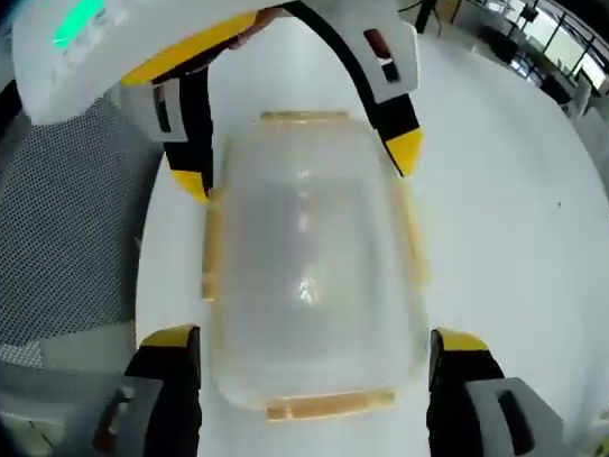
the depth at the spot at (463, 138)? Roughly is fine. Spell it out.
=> two hundred fifty-four millimetres
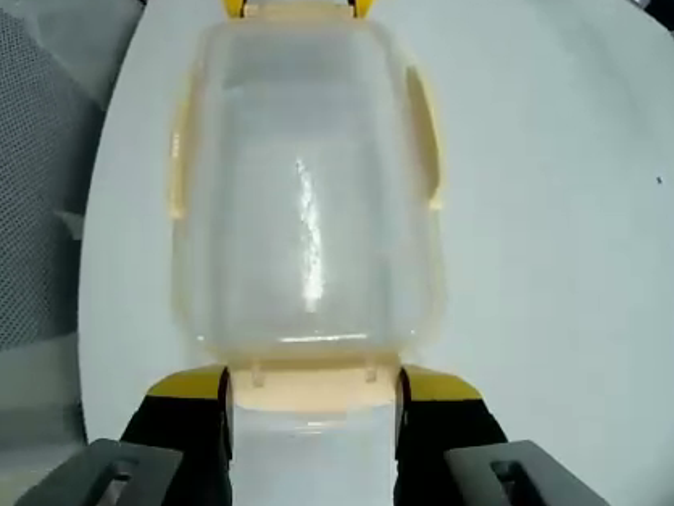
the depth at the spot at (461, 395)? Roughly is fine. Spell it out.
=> eighty-eight millimetres
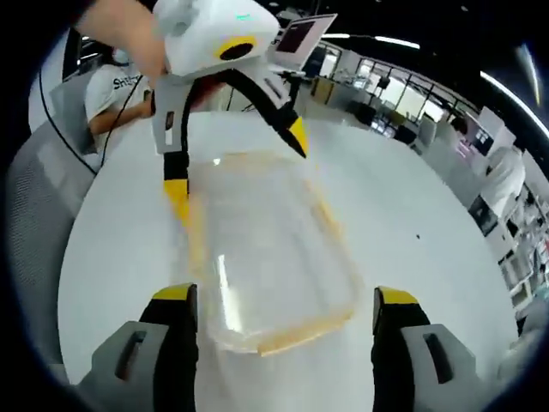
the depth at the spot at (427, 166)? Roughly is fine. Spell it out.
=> seven hundred six millimetres
